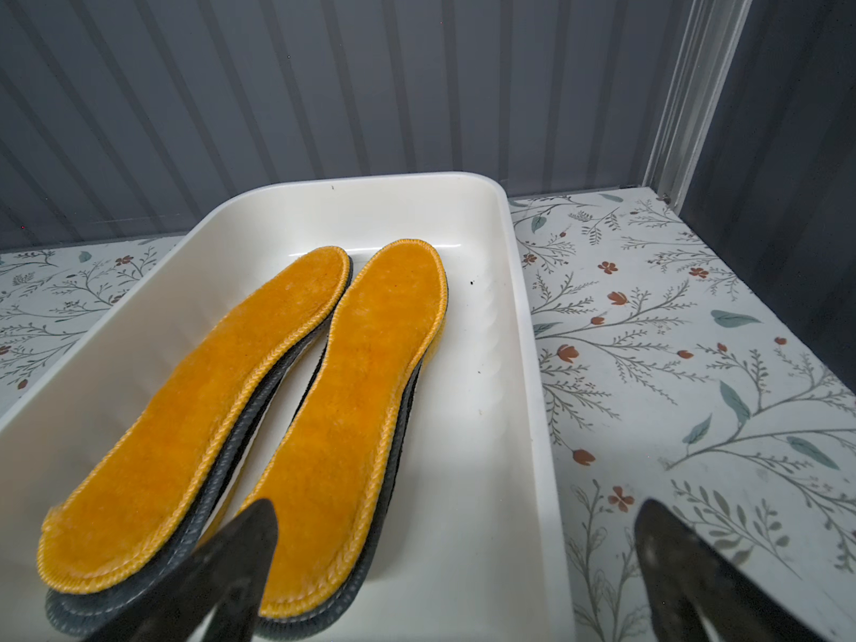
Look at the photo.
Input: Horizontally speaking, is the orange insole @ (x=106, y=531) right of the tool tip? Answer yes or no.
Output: No
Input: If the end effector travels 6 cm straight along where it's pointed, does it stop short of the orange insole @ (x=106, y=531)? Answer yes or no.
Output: No
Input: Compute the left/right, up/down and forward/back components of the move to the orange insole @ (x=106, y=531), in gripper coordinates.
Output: 15.8 cm left; 6.4 cm down; 3.9 cm forward
